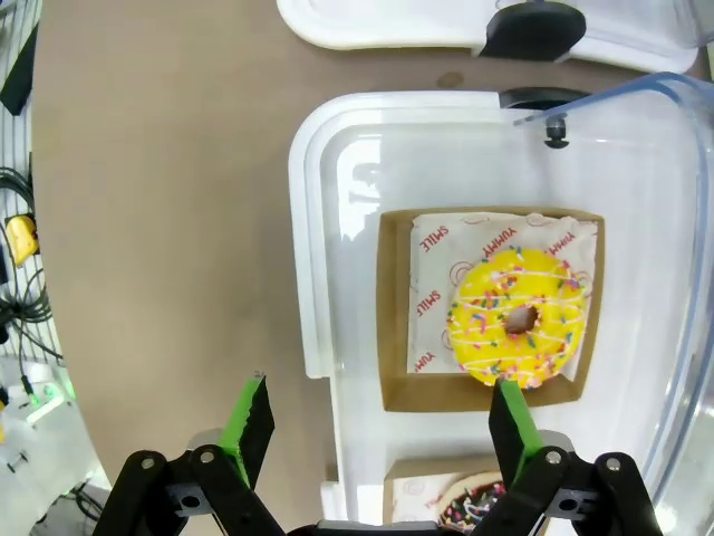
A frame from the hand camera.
### How far is it from the yellow sprinkled donut near 520,317 over to the spot at pixel 240,295? Round it.
Straight-line distance, the yellow sprinkled donut near 520,317 to the spot at pixel 240,295: 8 in.

### Using depth, how far is the spot at pixel 230,394 from the spot at pixel 253,213? Round it.
The spot at pixel 230,394 and the spot at pixel 253,213 sit about 6 in from each other.

### Quick one: depth of the spot at pixel 331,202? Round it.
Looking through the camera, the spot at pixel 331,202 is about 10 in away.

### When you look at this photo, can you tell me which of the two, the spot at pixel 104,514 or the spot at pixel 253,213, is positioned farther away from the camera that took it?
As for the spot at pixel 104,514 and the spot at pixel 253,213, the farther away is the spot at pixel 253,213.

### If I'm looking through this camera, how far away is the spot at pixel 230,394? Round it.
The depth of the spot at pixel 230,394 is 12 in.

